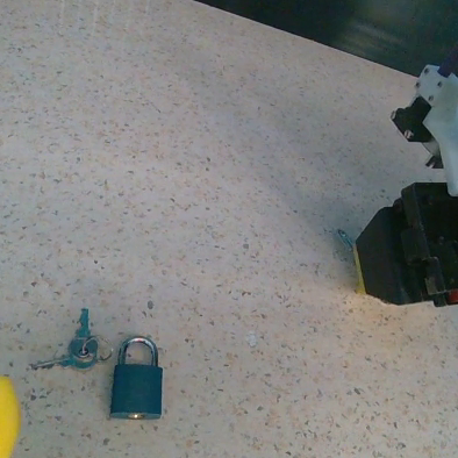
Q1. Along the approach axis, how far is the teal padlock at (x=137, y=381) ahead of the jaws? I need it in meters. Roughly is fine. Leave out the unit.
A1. 0.10

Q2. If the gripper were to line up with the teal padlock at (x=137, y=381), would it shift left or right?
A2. left

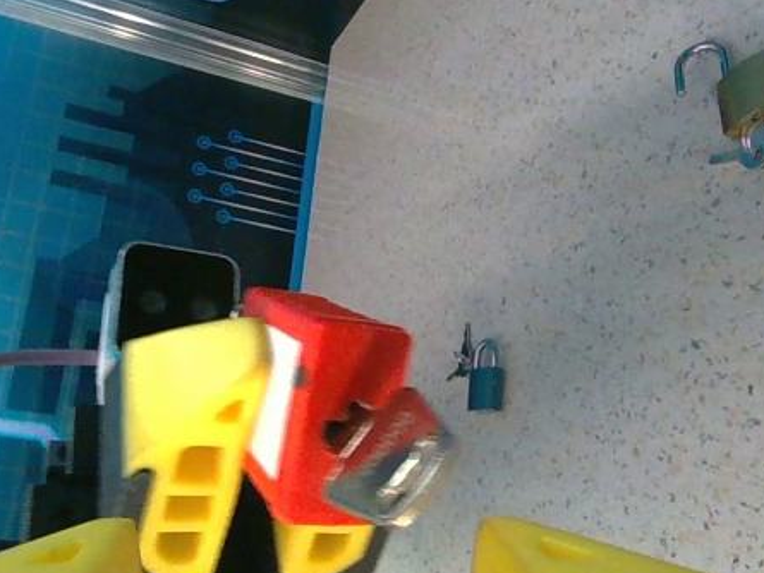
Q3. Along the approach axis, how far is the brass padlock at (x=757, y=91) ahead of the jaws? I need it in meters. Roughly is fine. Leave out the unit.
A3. 0.19

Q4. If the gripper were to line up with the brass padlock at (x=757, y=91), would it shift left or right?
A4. right

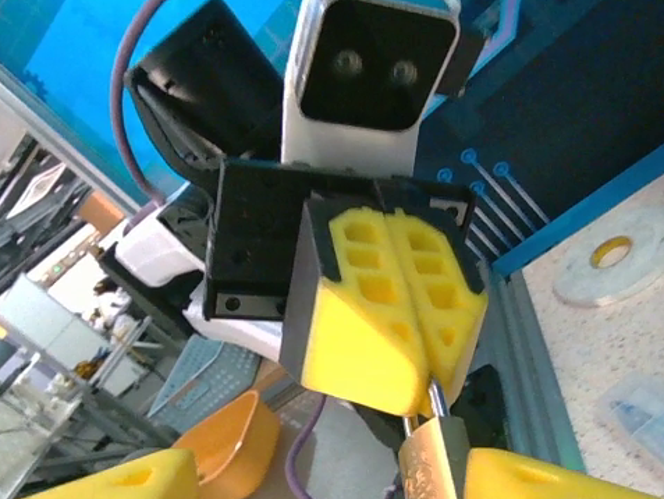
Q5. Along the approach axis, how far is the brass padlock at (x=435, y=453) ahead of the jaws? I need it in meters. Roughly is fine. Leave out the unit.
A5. 0.02

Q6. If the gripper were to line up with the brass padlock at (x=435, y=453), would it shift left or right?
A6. right

